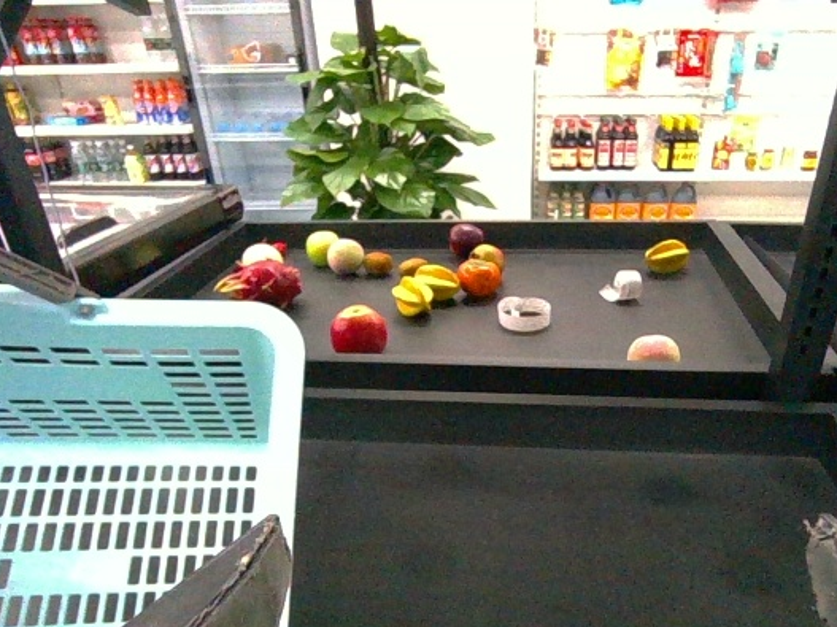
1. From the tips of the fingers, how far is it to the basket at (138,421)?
42.1 cm.
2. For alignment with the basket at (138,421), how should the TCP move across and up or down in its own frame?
25.0 cm to the left and 17.1 cm down.
